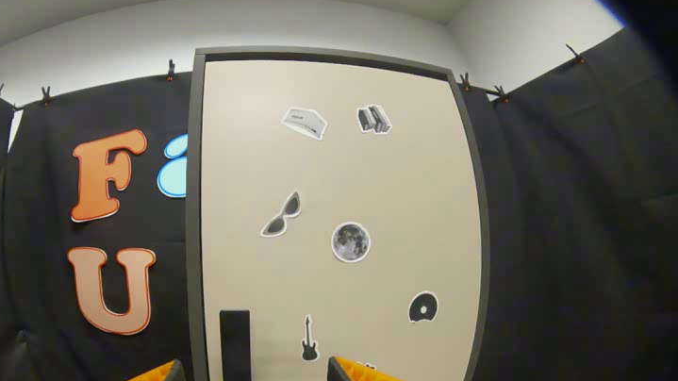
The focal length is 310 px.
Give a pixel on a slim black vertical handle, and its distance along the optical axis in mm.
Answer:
(235, 359), 258 mm

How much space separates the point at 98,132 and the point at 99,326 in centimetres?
71.6

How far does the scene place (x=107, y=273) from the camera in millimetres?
646

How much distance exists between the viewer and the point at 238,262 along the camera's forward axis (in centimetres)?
28.6

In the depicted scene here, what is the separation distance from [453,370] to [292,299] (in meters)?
0.253

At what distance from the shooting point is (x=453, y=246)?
0.357 metres

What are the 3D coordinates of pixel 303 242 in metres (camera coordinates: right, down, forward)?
(-0.036, 0.061, 0.308)

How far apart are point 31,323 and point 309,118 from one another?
104.6cm

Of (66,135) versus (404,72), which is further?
(66,135)

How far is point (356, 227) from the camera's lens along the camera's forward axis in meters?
0.327

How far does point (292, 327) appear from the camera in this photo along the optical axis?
284mm

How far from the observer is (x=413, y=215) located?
350mm

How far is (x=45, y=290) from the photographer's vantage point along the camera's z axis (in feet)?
1.870

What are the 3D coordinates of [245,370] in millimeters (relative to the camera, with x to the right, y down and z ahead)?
(-86, 213, 258)

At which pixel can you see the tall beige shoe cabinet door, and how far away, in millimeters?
[340, 261], 314 millimeters

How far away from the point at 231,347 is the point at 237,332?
21mm

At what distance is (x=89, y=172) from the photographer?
717 mm

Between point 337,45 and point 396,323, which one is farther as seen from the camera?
point 337,45

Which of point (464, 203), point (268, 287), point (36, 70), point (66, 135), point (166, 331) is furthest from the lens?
point (36, 70)
